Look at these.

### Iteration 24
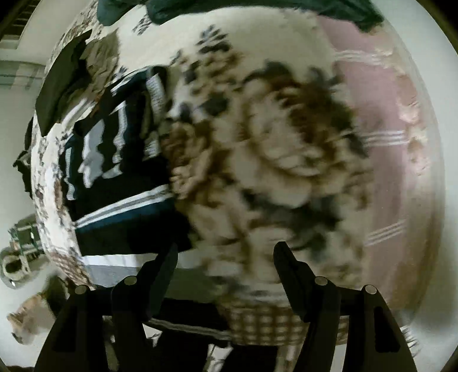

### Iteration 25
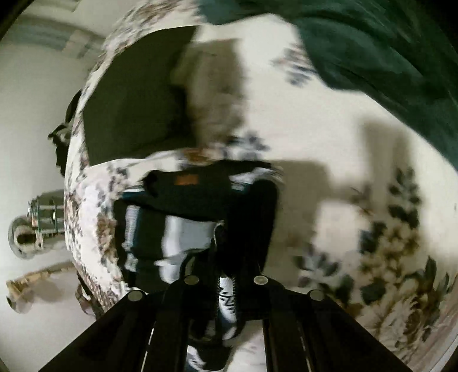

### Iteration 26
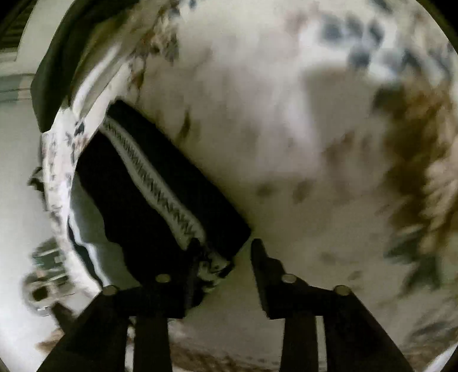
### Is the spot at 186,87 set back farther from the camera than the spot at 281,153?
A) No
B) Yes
B

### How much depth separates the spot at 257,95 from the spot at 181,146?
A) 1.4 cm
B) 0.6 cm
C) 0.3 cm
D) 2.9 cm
D

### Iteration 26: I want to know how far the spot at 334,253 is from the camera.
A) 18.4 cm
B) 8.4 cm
B

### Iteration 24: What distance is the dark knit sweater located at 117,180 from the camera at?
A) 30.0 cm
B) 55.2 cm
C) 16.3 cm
A

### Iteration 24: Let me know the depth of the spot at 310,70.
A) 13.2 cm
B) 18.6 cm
B

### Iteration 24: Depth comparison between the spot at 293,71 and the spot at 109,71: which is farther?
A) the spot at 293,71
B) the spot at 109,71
B

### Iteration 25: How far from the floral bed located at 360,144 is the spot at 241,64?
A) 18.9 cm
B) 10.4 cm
A

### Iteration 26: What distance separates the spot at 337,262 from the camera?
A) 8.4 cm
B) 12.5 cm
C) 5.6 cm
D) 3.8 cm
A

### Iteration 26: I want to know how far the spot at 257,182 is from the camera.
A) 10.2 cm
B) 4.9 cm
A

